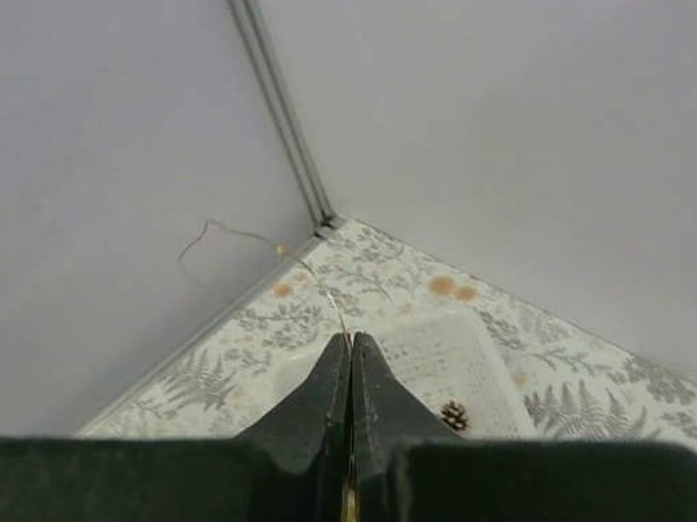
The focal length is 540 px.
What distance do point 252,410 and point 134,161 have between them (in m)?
0.377

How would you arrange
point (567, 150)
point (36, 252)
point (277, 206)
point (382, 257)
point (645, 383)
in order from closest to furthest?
point (567, 150)
point (645, 383)
point (36, 252)
point (382, 257)
point (277, 206)

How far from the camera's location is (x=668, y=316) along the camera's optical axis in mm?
568

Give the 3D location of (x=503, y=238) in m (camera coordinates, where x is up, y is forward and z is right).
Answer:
(0.029, 0.690, 0.200)

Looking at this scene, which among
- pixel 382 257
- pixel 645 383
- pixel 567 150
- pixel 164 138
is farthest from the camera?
pixel 382 257

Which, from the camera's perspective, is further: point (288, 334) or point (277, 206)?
point (277, 206)

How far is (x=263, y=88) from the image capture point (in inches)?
32.67

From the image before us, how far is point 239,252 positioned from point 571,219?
551 millimetres

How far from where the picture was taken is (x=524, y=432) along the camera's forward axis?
515mm

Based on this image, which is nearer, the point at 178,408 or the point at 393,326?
the point at 393,326

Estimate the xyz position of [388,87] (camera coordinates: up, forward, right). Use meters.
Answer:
(0.211, 0.660, 0.048)

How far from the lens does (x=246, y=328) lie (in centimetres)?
84.3

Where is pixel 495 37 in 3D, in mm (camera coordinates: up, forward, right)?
(207, 503, 137)

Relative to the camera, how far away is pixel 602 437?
58.8cm

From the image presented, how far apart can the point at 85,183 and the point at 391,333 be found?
0.443 m

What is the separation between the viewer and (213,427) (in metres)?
0.727

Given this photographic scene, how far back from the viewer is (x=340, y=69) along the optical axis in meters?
0.707

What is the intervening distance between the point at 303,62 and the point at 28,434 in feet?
2.219

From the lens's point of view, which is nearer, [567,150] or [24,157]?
[567,150]

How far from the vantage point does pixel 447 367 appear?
2.224 ft

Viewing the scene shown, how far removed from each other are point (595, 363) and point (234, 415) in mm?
477

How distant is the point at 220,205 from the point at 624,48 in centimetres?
61.6

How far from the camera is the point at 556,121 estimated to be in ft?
1.684
